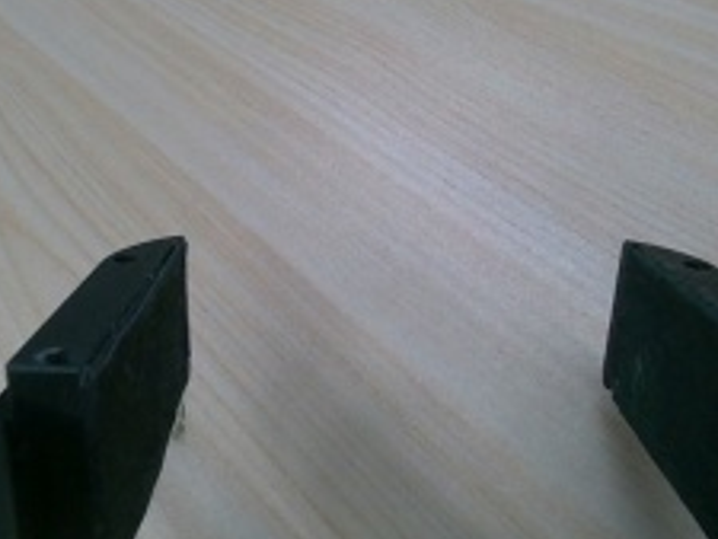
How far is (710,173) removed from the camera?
12.7 cm

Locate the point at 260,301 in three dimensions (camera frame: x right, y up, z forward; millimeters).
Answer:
(-19, -6, 135)

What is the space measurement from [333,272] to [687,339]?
0.072 m

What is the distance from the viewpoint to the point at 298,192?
0.481ft

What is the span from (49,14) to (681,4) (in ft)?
0.572

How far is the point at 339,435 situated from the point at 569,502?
3.7cm

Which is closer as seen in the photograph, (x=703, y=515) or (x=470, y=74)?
(x=703, y=515)

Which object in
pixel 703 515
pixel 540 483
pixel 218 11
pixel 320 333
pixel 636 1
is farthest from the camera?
pixel 218 11

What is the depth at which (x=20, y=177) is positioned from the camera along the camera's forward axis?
6.68 inches

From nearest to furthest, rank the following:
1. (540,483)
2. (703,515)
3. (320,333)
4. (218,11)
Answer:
(703,515) → (540,483) → (320,333) → (218,11)

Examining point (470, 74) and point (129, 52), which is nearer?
point (470, 74)

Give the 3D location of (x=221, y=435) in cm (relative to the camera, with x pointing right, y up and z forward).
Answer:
(-2.4, -2.9, 12.3)

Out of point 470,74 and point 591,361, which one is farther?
point 470,74

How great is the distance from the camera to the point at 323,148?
0.151 meters

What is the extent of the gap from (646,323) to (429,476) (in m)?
0.045

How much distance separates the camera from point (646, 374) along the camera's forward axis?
3.31 inches

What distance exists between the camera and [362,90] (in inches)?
6.18

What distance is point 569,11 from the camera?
0.154 meters

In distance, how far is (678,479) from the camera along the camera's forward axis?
78 millimetres

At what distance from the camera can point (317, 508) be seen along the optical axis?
0.113m

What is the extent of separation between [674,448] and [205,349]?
0.084 metres

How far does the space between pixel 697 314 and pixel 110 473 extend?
6.1 centimetres

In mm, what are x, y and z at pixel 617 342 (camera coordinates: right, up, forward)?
(33, -9, 91)
